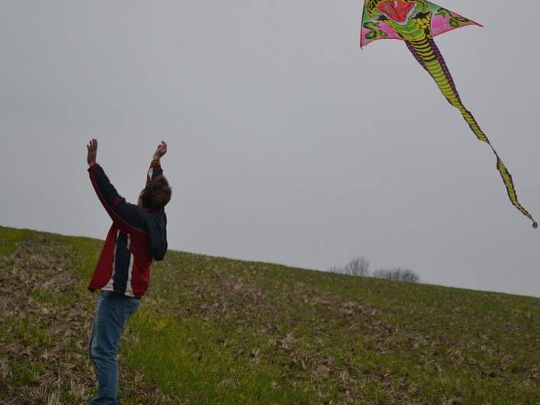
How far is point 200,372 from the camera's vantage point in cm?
894

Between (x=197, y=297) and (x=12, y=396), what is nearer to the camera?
(x=12, y=396)

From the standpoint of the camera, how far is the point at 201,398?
7694 millimetres

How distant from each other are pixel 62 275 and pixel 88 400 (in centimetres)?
1020

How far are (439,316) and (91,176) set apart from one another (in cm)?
1755

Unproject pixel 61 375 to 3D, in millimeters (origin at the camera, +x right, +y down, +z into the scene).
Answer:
(-3118, 2589, 7568)

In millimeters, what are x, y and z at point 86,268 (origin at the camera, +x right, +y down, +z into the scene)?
(-6542, 2368, 18005)

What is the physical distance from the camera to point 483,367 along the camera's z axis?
13.8 metres

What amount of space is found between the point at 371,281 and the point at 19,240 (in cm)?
1795

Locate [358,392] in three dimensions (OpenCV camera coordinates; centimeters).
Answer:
(176, 375, 995)

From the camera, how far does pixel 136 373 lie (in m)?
8.24

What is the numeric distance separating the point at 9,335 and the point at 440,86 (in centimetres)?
800

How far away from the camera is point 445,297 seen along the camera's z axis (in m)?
24.8

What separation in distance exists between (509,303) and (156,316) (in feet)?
61.8

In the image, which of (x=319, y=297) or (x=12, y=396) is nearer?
(x=12, y=396)

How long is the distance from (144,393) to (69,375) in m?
1.20

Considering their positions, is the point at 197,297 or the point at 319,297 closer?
the point at 197,297

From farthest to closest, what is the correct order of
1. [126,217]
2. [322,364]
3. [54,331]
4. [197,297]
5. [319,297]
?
[319,297]
[197,297]
[322,364]
[54,331]
[126,217]

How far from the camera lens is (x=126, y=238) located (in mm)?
5851

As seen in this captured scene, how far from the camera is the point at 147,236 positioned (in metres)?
5.94

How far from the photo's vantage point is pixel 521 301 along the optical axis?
2665cm

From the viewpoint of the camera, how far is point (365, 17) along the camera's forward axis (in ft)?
23.0

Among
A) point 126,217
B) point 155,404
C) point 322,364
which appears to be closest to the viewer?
point 126,217
